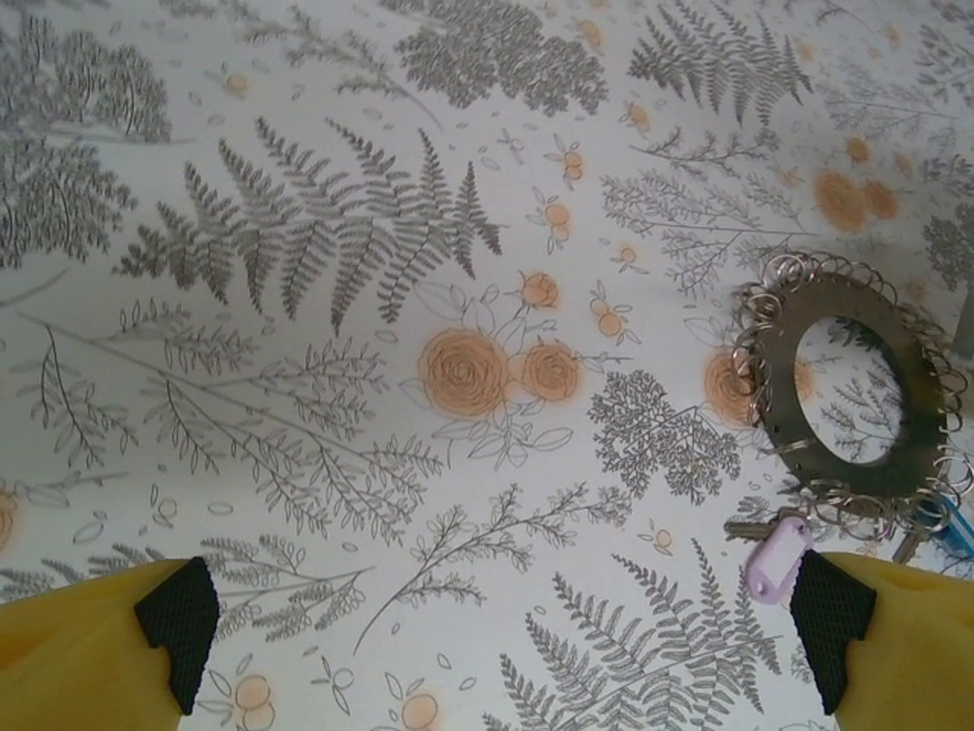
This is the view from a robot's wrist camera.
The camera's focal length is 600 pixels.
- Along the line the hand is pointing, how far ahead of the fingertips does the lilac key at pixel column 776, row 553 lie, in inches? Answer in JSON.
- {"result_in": 5.8}
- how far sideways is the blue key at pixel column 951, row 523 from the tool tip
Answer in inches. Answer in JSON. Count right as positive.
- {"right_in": 10.1}
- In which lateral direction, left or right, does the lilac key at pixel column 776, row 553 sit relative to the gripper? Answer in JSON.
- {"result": "right"}
